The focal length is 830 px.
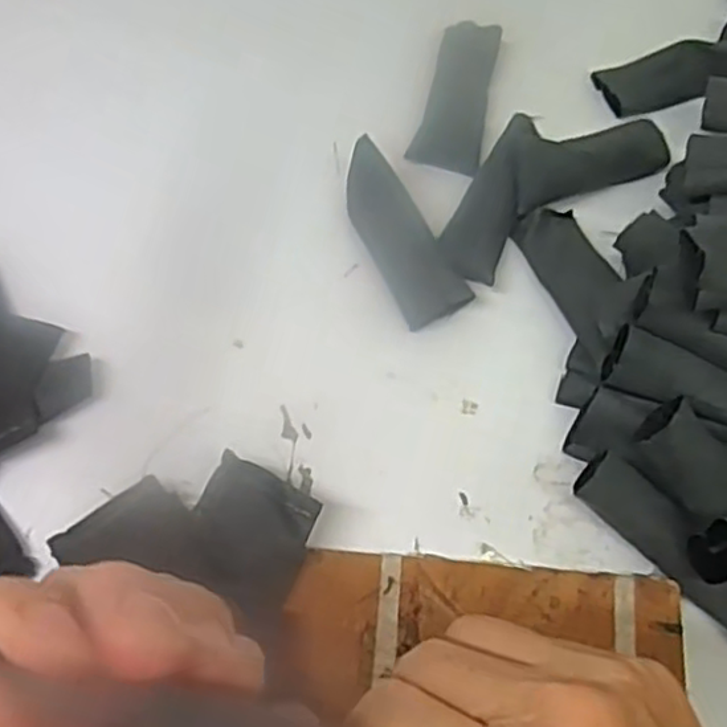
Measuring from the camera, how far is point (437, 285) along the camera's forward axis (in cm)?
44.9

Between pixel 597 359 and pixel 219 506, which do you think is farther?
pixel 597 359

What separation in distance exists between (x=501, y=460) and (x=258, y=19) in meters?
0.386

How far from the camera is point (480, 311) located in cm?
45.5

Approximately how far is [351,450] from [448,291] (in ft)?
0.332

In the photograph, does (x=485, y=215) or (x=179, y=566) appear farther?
(x=485, y=215)

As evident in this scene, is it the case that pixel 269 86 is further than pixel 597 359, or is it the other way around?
pixel 269 86

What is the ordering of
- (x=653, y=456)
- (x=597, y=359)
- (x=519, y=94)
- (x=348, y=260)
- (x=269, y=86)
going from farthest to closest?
1. (x=269, y=86)
2. (x=519, y=94)
3. (x=348, y=260)
4. (x=597, y=359)
5. (x=653, y=456)

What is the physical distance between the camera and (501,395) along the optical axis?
0.437 meters

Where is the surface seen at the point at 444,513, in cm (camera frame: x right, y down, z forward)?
(4.0, 7.4, 41.0)

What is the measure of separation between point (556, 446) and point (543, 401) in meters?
0.025

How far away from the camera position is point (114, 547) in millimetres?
386

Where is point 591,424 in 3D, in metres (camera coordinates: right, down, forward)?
(0.114, 0.031, 0.413)

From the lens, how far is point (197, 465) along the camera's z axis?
0.413 meters

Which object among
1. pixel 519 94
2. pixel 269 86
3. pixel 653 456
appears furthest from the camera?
pixel 269 86

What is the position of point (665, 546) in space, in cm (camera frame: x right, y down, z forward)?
(14.0, 8.5, 38.2)

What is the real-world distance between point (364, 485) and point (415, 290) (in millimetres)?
111

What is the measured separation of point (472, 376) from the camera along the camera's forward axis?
440mm

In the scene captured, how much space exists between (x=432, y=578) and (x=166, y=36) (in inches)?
16.53

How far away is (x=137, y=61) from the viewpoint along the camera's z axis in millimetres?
569

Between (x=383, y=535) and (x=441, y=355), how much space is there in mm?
102

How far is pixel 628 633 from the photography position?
1.236 feet

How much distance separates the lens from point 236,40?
60.2cm
